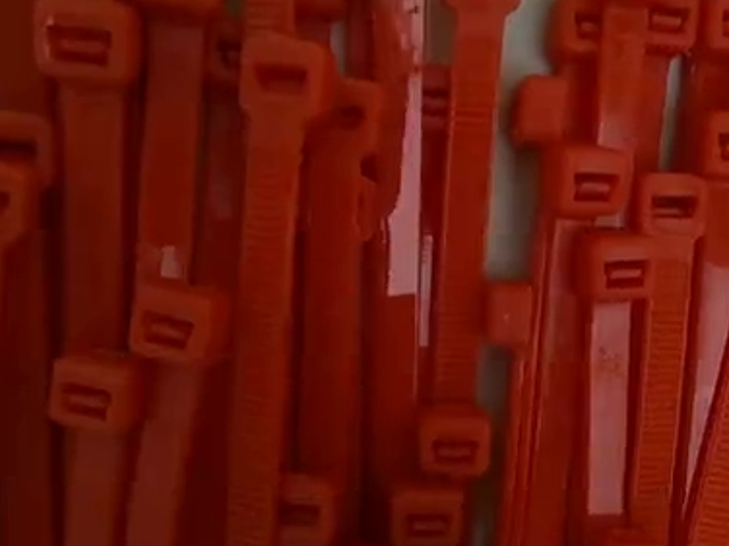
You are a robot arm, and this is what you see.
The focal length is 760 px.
How far from the camera would you say the spot at (617, 423) is in centimeters?
9.5 cm.

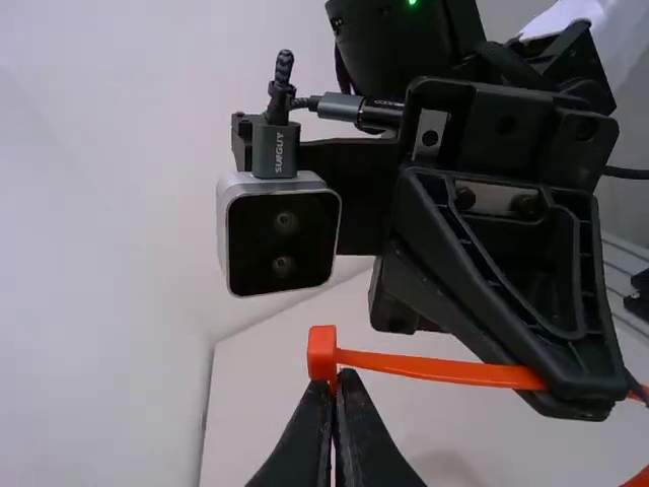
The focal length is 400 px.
How far from the camera would you say the spot at (390, 388) is in centimeters?
63.2 cm.

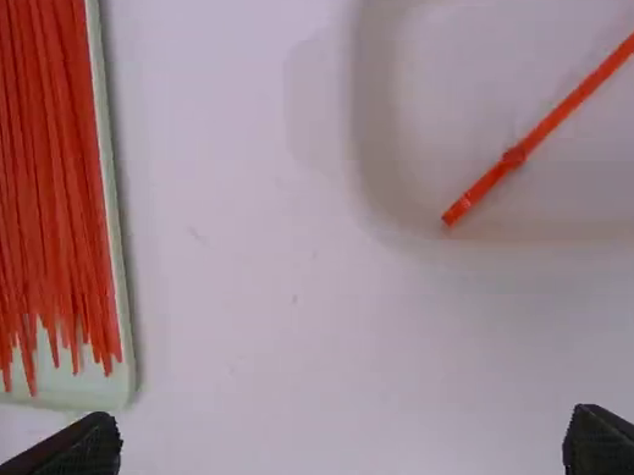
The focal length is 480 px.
How far from the camera would you say the spot at (297, 32) is in centimeters?
25.7 cm.

